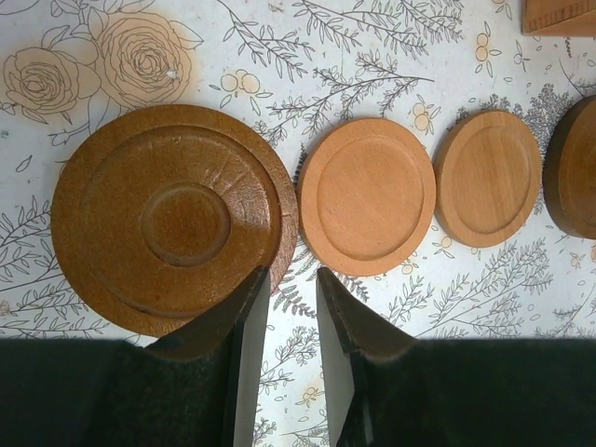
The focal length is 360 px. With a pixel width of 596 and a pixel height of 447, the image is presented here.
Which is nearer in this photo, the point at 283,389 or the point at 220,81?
the point at 220,81

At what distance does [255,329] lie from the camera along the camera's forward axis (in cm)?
10.2

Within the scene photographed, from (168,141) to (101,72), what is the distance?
39 mm

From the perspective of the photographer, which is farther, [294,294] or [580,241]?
[580,241]

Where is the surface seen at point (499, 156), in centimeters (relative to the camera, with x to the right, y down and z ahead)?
(12.9, -4.6, 23.3)

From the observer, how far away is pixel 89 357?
0.032 m

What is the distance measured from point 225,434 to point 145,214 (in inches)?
4.61

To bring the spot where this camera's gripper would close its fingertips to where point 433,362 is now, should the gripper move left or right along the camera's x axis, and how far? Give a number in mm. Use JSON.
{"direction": "right", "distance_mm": 16}

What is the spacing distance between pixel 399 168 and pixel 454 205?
4.8cm

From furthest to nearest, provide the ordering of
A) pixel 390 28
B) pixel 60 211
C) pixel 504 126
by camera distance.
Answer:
pixel 504 126
pixel 390 28
pixel 60 211

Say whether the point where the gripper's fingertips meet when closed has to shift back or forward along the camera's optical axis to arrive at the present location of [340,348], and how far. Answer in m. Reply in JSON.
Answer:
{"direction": "back", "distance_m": 0.078}

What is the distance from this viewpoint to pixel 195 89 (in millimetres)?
168

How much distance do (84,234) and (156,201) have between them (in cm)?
3.2

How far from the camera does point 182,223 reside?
0.561 ft

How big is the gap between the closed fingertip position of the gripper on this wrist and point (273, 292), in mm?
43

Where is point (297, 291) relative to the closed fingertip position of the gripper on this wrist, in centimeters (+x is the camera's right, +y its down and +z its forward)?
(0.2, 1.7, 5.5)

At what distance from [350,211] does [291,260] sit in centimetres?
4.3

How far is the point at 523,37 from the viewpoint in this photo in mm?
232

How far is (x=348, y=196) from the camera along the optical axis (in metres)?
0.199

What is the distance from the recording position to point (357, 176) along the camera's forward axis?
0.199 metres

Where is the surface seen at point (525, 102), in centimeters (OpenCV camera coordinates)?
(15.2, -8.5, 24.2)

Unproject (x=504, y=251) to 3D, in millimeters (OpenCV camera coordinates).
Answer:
(146, 17, 258)

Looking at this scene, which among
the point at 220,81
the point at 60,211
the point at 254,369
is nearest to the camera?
the point at 254,369

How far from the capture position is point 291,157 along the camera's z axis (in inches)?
7.47

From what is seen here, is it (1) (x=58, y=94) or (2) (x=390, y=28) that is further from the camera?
(2) (x=390, y=28)

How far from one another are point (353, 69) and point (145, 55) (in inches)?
4.07

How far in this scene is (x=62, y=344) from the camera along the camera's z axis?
0.033m
